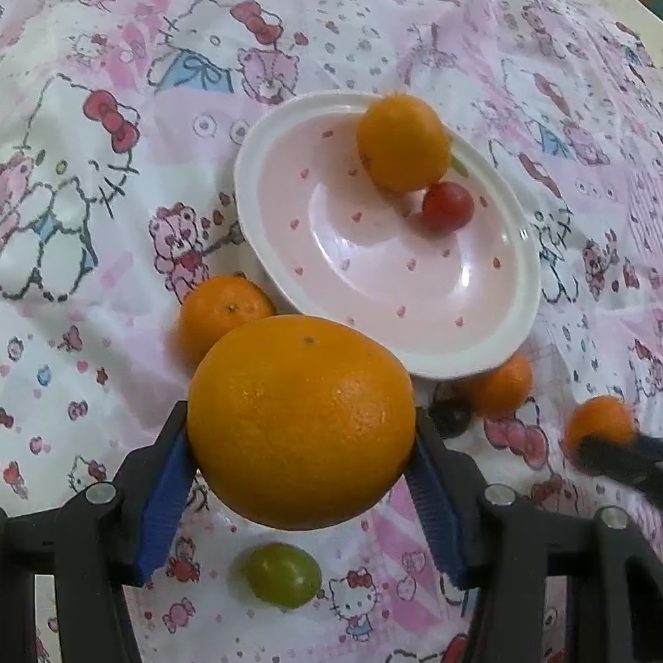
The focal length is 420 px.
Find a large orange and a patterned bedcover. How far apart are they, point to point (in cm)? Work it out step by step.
Large orange: at (302, 412), depth ~ 9.0 cm
Patterned bedcover: at (118, 37), depth ~ 22.3 cm
Difference across the image ~ 24.4 cm
Depth difference = 22.3 - 9.0 = 13.3 cm
Total distance = sqrt(difference across the image**2 + depth difference**2) = sqrt(24.4**2 + 13.3**2) = 27.8 cm
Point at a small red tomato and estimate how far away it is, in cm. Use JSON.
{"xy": [448, 208], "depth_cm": 24.2}
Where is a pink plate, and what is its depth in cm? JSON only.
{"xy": [343, 247], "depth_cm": 23.5}
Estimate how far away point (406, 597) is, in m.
0.17
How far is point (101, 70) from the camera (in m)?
0.21
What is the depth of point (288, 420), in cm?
9.0
